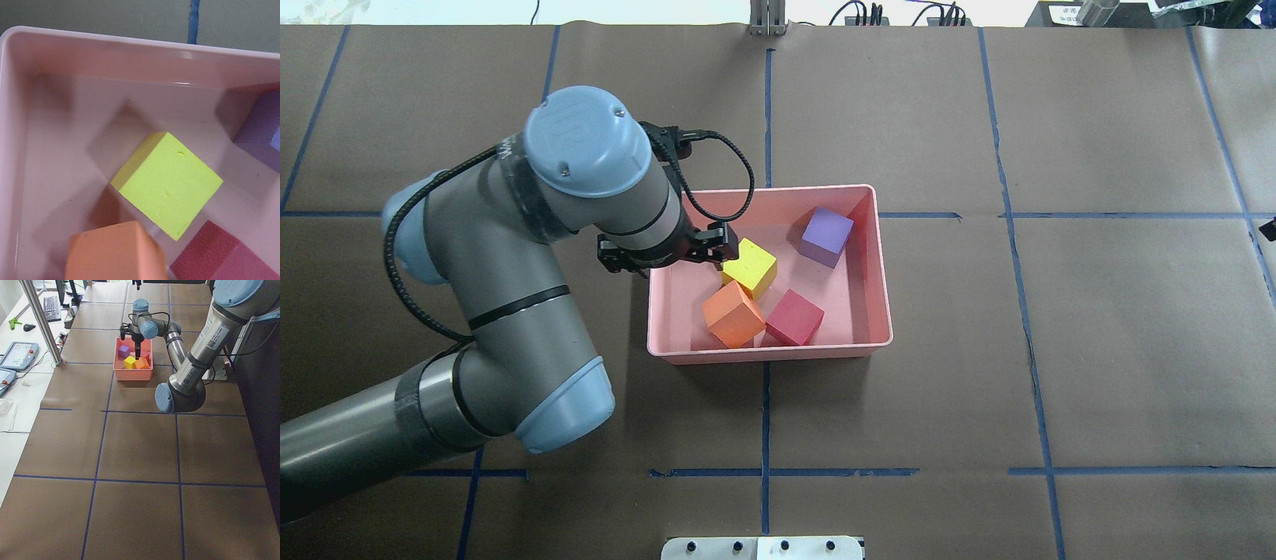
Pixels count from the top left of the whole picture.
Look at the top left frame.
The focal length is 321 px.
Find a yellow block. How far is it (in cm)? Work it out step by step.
Pixel: (167, 183)
Edges: (134, 154), (200, 211)
Apparent size = sqrt((200 - 134)^2 + (211 - 154)^2) = 87 px
Actual size ≈ 7.4 cm
Distance from the camera = focal length * actual size / apparent size = 321 * 7.4 / 87 = 27.3 cm
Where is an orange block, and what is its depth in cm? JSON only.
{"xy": [116, 252], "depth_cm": 22.8}
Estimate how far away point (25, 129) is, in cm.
30.1
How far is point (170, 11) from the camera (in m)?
0.332
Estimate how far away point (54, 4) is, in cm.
32.0
